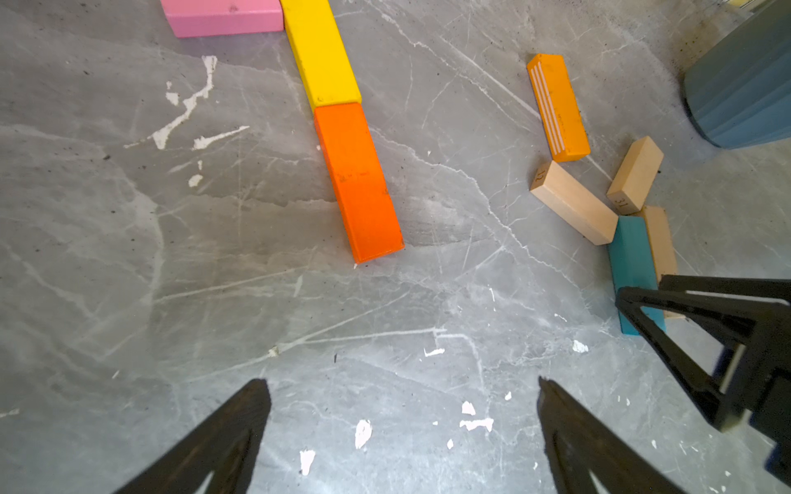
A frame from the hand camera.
What width must the gripper clear to close on the orange bar at (x=342, y=126) (meters)? 0.030 m
depth from camera for the pink bar at (x=196, y=17)
I need it in meters. 0.151 m
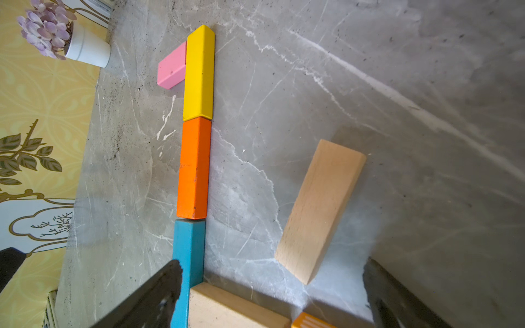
What width must the gripper clear to close on the lighter orange bar at (x=194, y=172) (meters)? 0.031 m
depth from camera for the lighter orange bar at (x=194, y=172)
I need it in meters. 0.174 m
